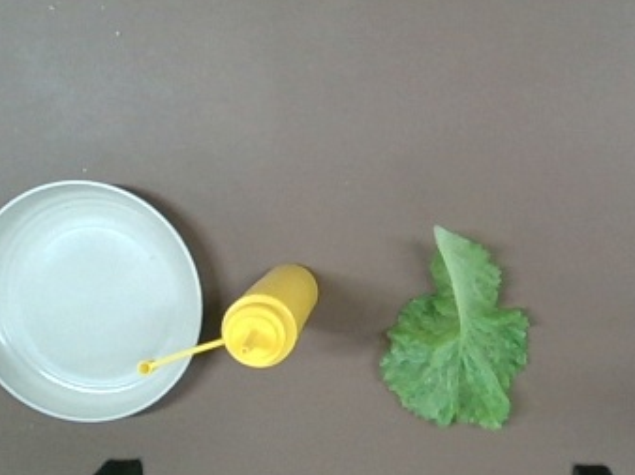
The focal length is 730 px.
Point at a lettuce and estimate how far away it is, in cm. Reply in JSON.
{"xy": [457, 338], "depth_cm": 57.7}
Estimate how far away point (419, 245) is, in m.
0.59
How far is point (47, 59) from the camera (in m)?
0.59
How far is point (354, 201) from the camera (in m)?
0.59
